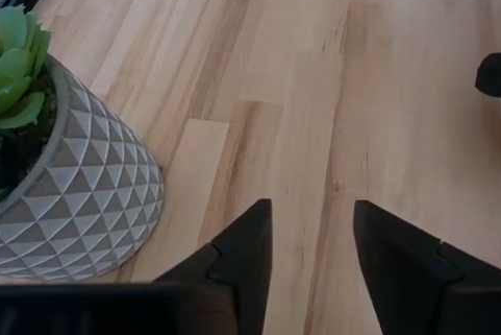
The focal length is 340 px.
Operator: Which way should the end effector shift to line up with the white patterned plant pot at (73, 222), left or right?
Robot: left
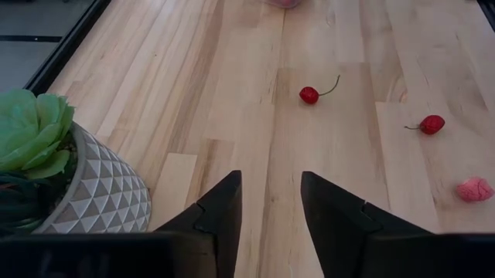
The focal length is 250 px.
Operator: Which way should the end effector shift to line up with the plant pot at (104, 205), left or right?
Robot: left
